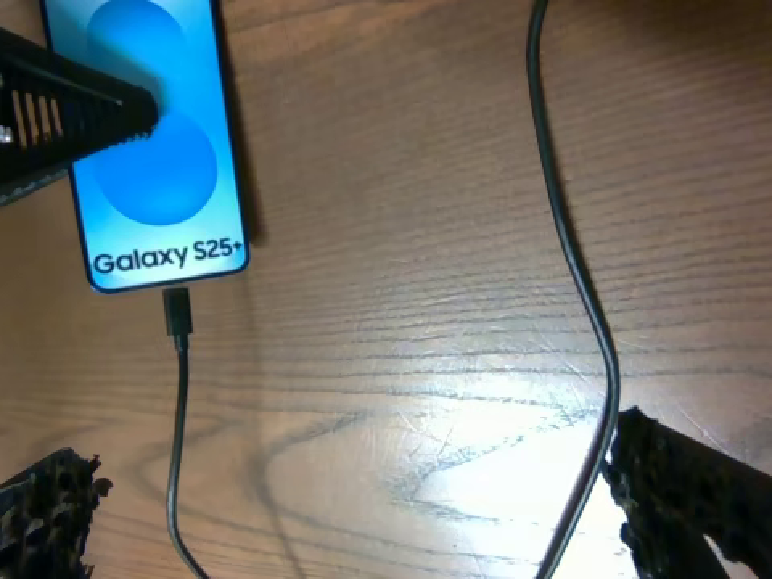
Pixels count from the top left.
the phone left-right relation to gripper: Left
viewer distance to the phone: 243 mm
